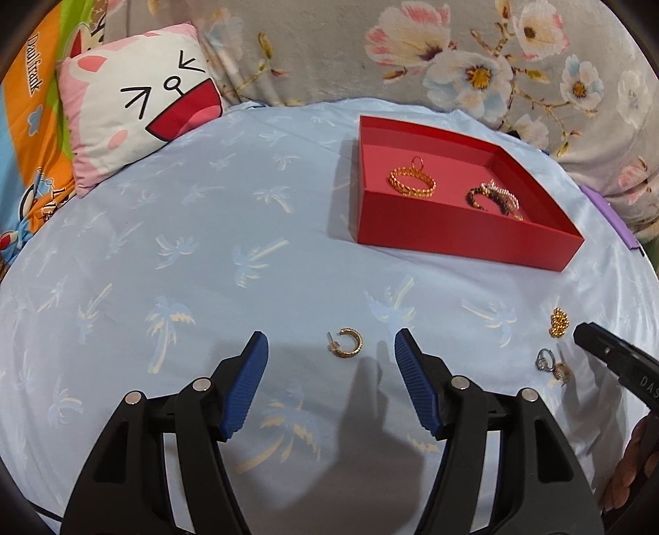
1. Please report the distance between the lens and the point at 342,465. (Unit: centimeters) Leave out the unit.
9.6
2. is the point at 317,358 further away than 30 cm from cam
No
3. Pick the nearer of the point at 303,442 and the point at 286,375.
point at 303,442
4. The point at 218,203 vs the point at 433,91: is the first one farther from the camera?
No
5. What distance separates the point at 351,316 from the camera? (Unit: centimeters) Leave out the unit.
15.6
